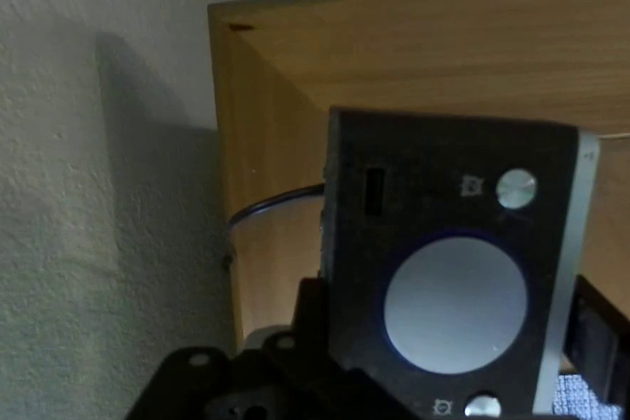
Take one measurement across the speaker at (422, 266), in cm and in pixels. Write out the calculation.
Physical size ≈ 6.9 cm
Opposite edges: (321, 260), (575, 275)
Size in the image = √((575 - 321)² + (275 - 260)²) = 254 px
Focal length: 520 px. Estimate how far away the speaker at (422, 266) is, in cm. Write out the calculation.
Distance from the camera = focal length × physical size / size in the image = 520 × 6.9 / 254 = 14.1 cm
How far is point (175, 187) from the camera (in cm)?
39.3
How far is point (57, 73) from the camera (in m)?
0.278
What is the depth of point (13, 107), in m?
0.249
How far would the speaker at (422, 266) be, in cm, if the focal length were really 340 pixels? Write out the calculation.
Distance from the camera = focal length × physical size / size in the image = 340 × 6.9 / 254 = 9.2 cm
